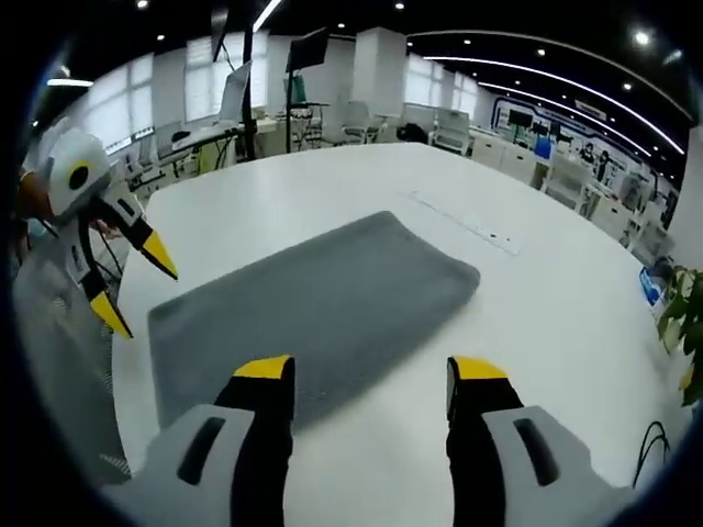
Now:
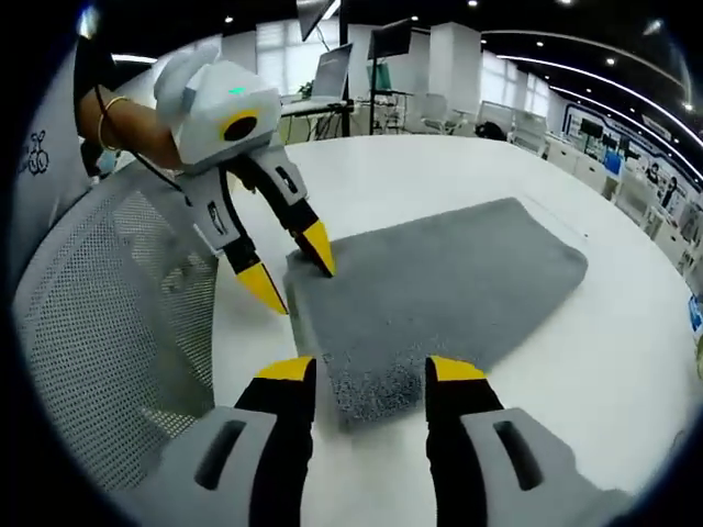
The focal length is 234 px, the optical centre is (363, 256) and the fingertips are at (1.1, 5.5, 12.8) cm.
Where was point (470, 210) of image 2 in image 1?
[339, 231]
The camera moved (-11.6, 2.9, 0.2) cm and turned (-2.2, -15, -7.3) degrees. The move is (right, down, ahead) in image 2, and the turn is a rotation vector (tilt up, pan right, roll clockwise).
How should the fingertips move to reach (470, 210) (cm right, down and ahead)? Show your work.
Same point in image 1: (339, 231)
Lens distortion: too large to triangulate
Depth by eye ≈ 31.5 cm
Right of the camera ≈ 15.8 cm
Down from the camera ≈ -6.9 cm
Offset = (right, down, depth) − fingertips = (15.8, -6.9, 31.5) − (1.1, 5.5, 12.8) = (14.7, -12.4, 18.7) cm
Between the fingers? no
